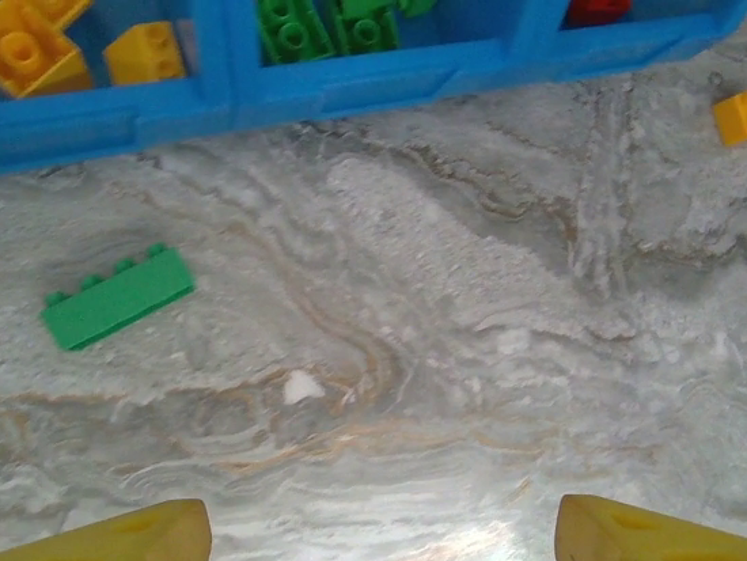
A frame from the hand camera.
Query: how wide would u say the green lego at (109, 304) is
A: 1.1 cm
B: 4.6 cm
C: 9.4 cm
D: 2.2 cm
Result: D
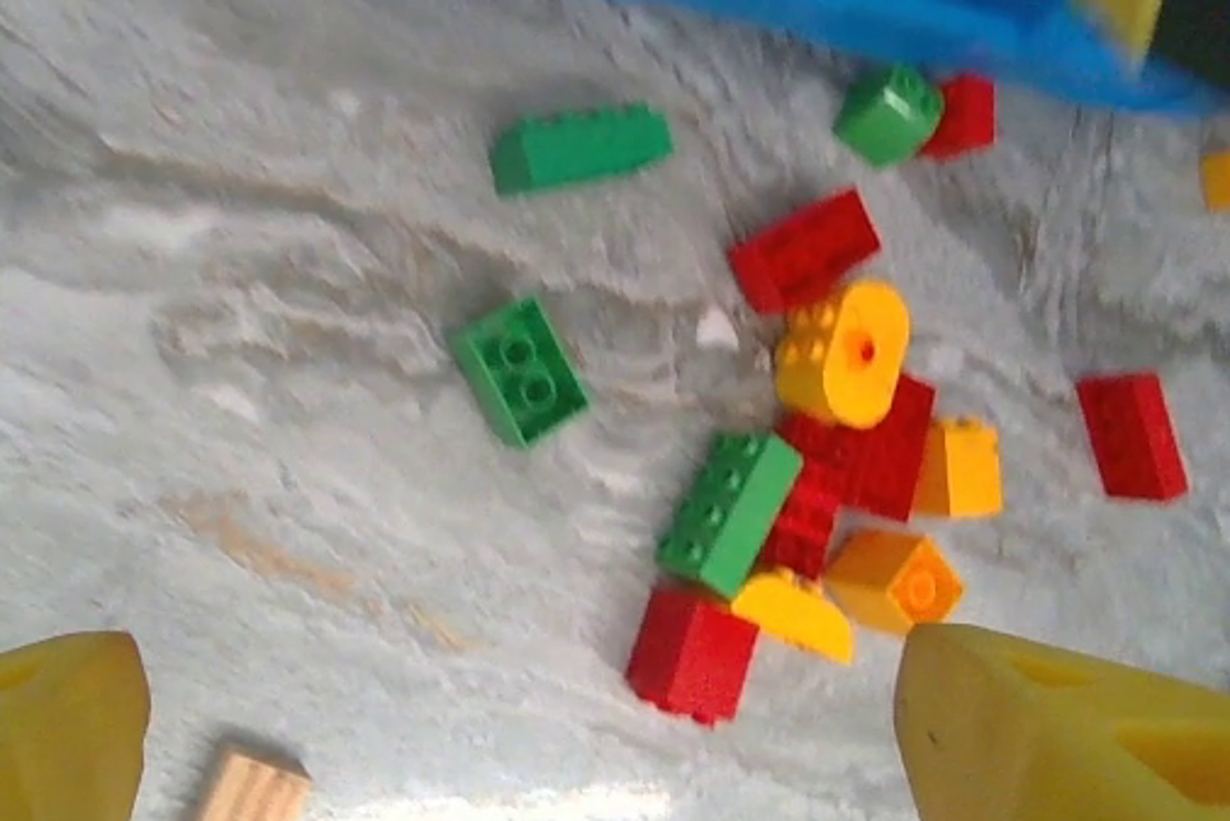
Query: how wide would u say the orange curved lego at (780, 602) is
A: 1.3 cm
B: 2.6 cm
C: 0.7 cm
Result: B
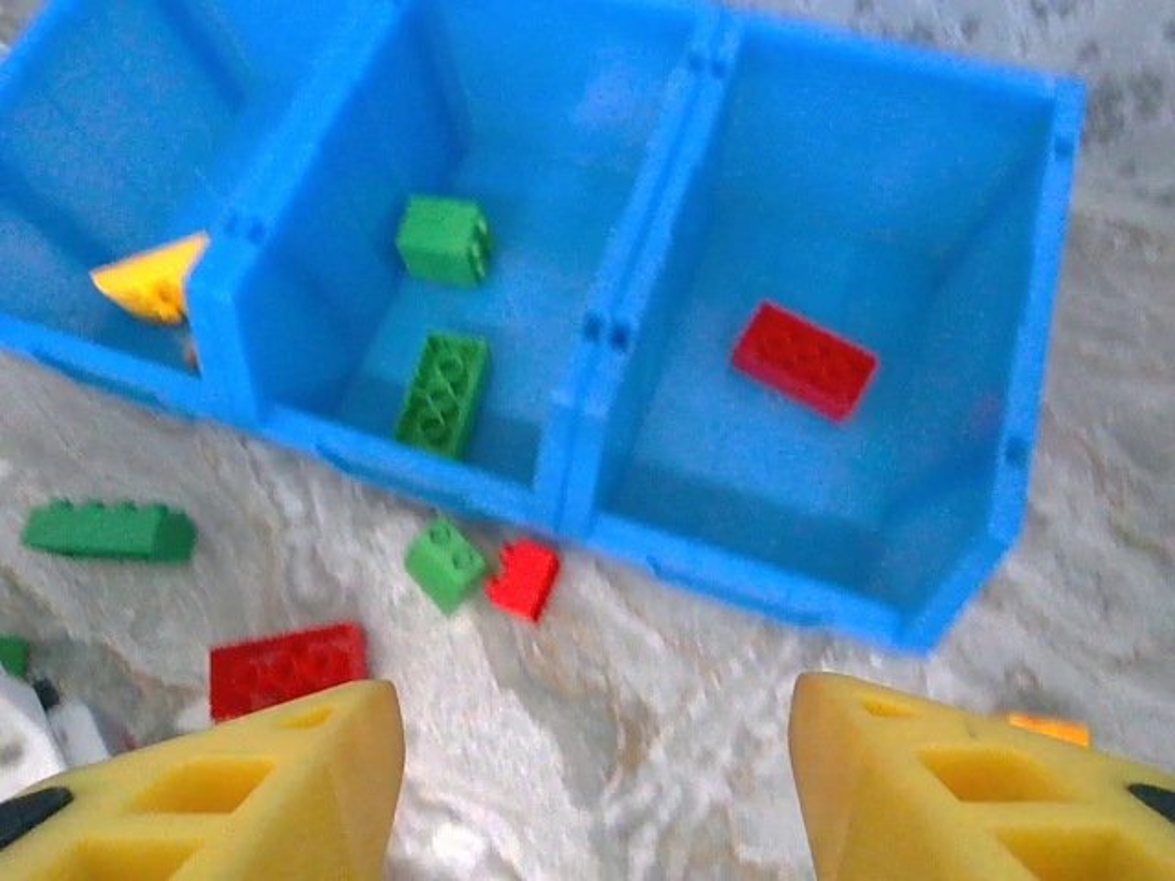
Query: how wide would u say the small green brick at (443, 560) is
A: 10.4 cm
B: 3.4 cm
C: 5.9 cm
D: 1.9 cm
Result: B
